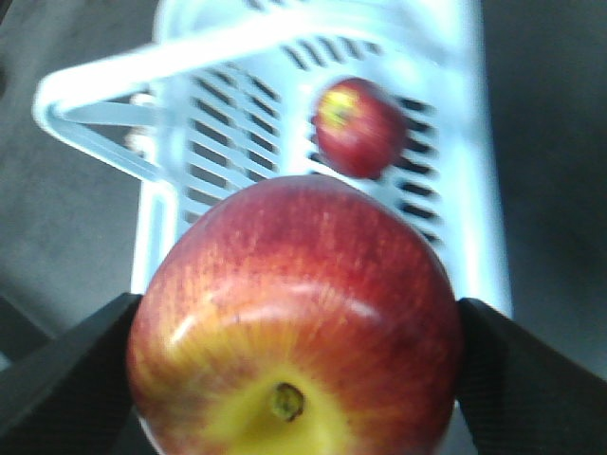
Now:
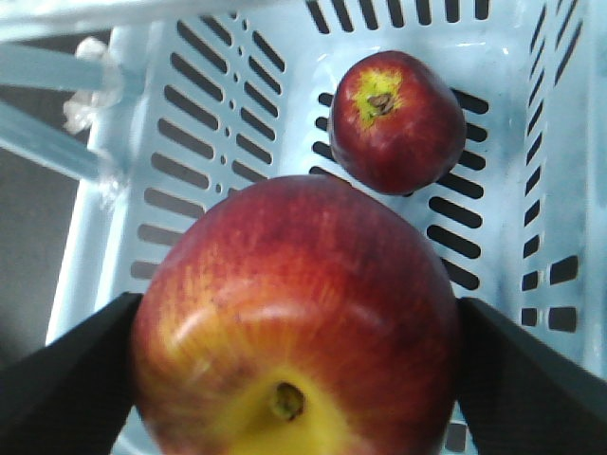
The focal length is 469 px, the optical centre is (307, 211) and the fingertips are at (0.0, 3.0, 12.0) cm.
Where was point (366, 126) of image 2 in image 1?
[337, 132]
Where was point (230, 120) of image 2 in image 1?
[241, 141]
